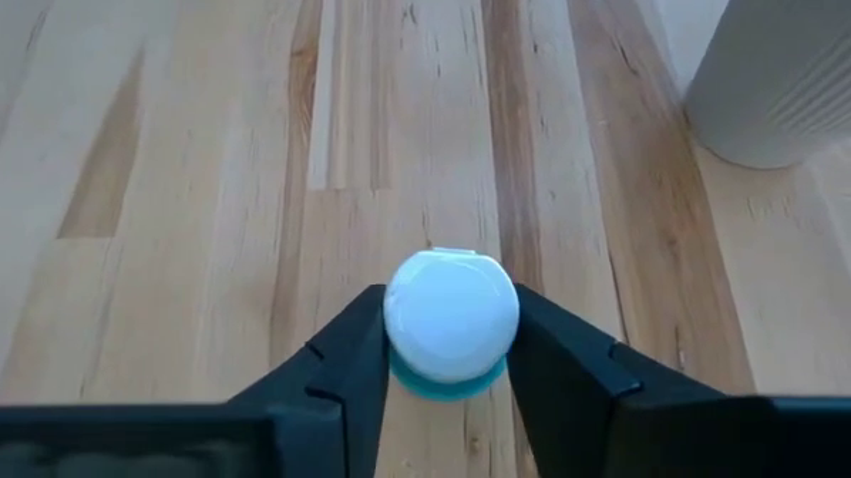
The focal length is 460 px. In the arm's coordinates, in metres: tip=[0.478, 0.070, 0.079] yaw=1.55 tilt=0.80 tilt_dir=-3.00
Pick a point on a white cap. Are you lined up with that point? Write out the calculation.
White cap: at (450, 306)
Going straight down, the gripper lands at: (451, 299)
Offset right in the picture ~ 0.001 m
Offset up in the picture ~ -0.006 m
Picture right, in the arm's axes = (cos(yaw), sin(yaw)) = (cos(1.55), sin(1.55)) = (0.021, 1.000)
Picture up, in the arm's axes = (-sin(yaw), cos(yaw)) = (-1.000, 0.021)
Move = offset right * picture right + offset up * picture up = 0.001 * (0.021, 1.000) + (-0.006) * (-1.000, 0.021) = (0.006, 0.001) m
Target = tip + move = (0.478, 0.070) + (0.006, 0.001) = (0.484, 0.071) m
Length of the move = sqrt(0.006**2 + 0.001**2) = 0.006 m
Lined up (within 0.02 m)? 0.006 < 0.02, so yes
